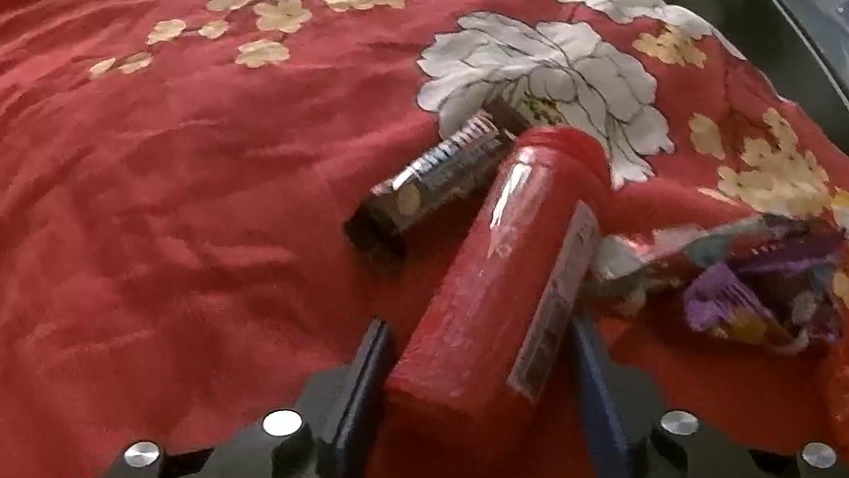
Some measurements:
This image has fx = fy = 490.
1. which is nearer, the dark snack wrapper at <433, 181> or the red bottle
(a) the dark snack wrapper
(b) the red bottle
(b)
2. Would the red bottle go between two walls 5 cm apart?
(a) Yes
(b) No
(a)
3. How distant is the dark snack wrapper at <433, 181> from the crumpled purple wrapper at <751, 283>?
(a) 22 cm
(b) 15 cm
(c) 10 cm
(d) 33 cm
(c)
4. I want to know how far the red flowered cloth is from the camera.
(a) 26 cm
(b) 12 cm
(b)
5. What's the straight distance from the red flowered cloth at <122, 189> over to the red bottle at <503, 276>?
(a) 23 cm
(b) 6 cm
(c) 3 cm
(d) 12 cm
(d)
